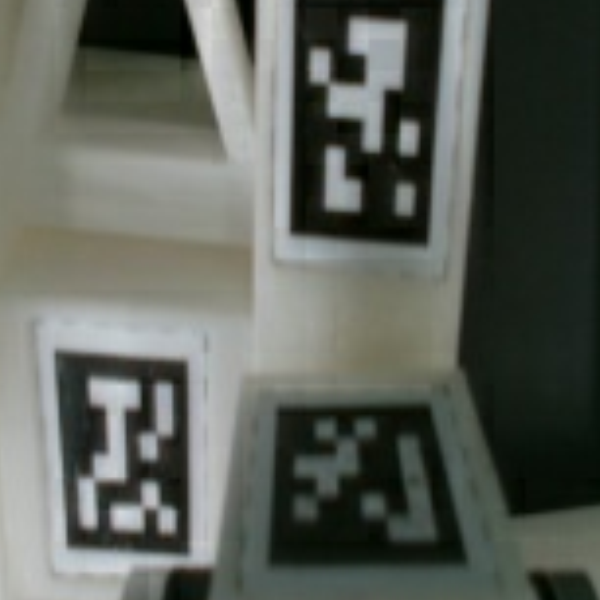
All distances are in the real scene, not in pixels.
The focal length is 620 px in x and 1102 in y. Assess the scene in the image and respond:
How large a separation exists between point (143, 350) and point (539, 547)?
15.4 cm

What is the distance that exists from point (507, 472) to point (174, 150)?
15.0cm

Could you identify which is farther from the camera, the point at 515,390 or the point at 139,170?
the point at 515,390

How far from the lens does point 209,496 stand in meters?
0.101

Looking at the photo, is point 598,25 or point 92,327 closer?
point 92,327

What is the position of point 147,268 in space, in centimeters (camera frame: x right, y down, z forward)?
(-2.4, -0.3, 9.8)

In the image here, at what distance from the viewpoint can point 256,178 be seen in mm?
89

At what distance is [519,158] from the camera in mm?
184

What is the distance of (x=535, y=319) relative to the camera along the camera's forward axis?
196 millimetres

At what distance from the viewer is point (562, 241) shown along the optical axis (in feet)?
0.622

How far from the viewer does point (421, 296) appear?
3.63 inches

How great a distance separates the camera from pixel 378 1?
8.4cm

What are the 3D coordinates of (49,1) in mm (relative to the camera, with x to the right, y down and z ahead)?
(-37, -25, 93)

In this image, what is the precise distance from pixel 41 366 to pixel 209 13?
40mm

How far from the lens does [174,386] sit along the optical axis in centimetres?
9.7

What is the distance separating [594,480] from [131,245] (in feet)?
0.559

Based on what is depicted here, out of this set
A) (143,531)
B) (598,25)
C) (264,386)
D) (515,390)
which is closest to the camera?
(264,386)

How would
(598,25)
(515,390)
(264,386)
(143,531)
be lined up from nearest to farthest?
(264,386) → (143,531) → (598,25) → (515,390)

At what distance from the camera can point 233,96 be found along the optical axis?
9.5 centimetres

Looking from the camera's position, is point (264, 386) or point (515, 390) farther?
point (515, 390)

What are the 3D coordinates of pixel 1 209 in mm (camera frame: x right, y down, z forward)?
(-46, -8, 97)
